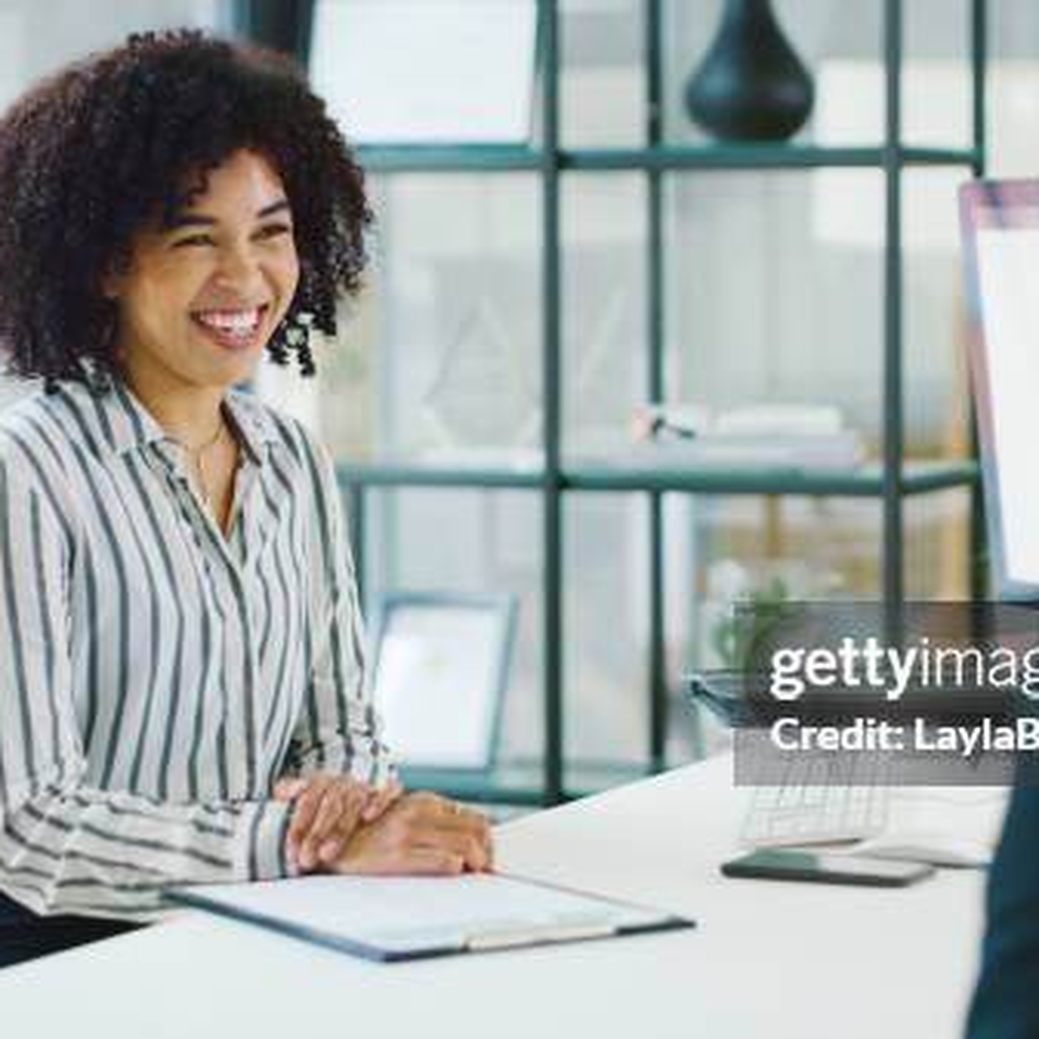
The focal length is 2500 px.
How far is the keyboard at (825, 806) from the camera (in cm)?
215.0
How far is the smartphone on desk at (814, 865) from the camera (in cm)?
197.8
